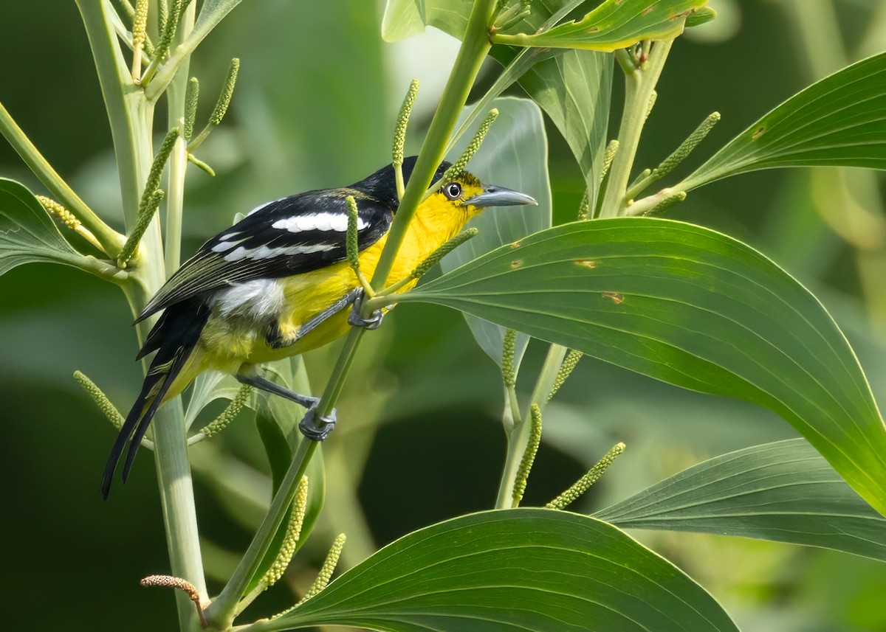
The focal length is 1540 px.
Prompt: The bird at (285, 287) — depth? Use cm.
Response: 38.5

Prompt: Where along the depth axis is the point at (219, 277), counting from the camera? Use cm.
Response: 37.1

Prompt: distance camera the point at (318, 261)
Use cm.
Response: 38.3

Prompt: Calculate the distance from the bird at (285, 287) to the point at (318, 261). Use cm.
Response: 1.1

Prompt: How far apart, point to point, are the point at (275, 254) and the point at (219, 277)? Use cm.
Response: 1.9

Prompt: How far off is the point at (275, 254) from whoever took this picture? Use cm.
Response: 38.4

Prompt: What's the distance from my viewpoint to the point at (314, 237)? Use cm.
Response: 38.7

